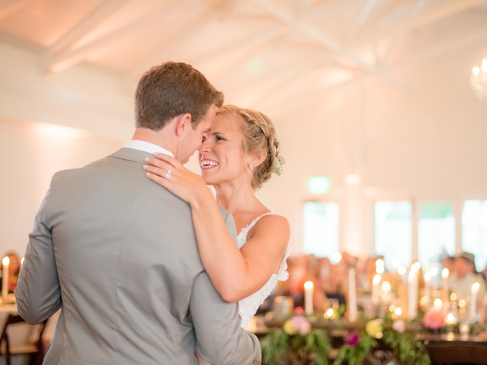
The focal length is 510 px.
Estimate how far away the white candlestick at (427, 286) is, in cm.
516.4
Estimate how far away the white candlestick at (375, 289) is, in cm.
486.7
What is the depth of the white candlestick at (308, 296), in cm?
465.2
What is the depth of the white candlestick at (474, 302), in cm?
496.1
